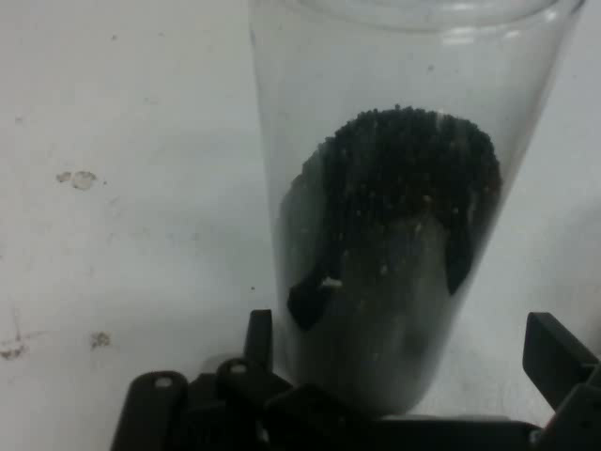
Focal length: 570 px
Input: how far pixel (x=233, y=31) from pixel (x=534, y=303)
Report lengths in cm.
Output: Approximately 25.9 centimeters.
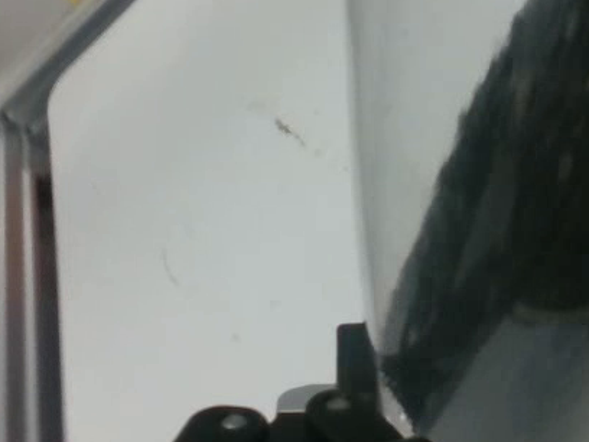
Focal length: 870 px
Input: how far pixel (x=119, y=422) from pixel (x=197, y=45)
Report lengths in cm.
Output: Approximately 29.6 centimeters.
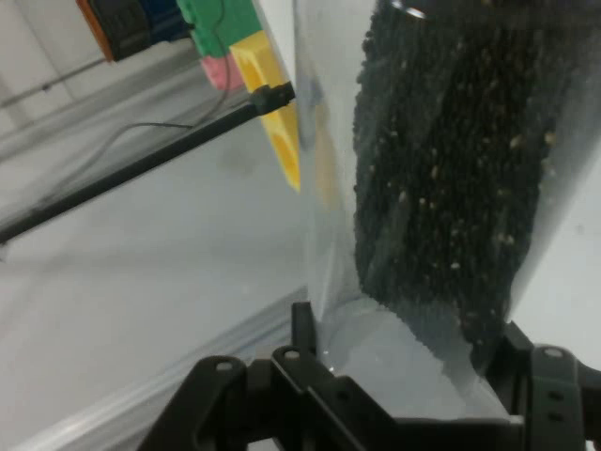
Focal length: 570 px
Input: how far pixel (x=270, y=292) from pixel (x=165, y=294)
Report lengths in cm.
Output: Approximately 27.2 centimeters.
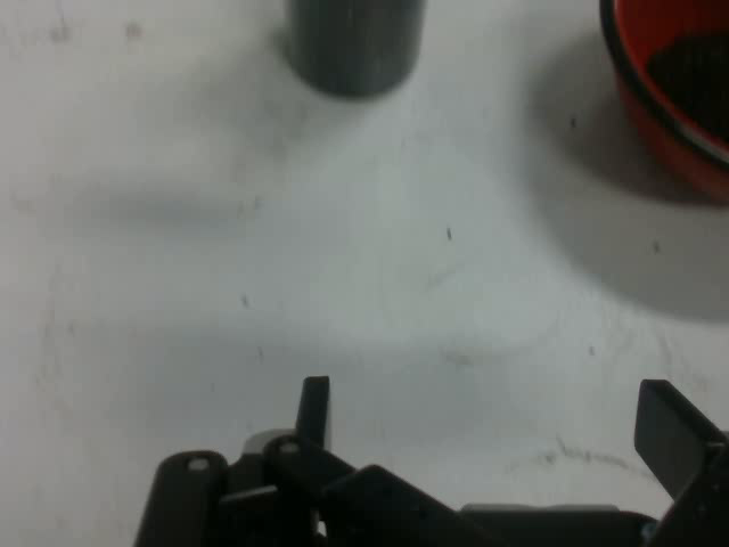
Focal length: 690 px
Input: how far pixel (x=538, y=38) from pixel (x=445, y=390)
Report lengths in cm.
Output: Approximately 19.0 centimeters.
